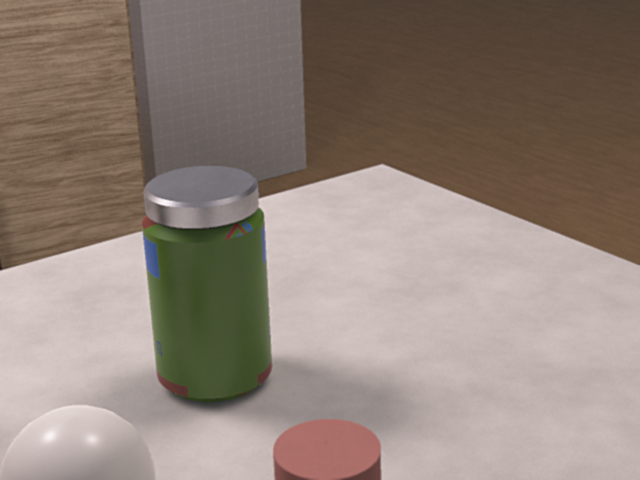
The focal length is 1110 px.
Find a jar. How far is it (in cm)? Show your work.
Location: (207, 282)
Opposite edges: (200, 166), (212, 401)
Size in the image = √((212 − 200)² + (401 − 166)²) = 235 px
Actual size ≈ 12.7 cm
Distance from the camera = focal length × actual size ÷ size in the image = 1110 × 12.7 ÷ 235 = 60.0 cm
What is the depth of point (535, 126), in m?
3.38
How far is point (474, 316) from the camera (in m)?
0.69
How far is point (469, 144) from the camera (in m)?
3.24
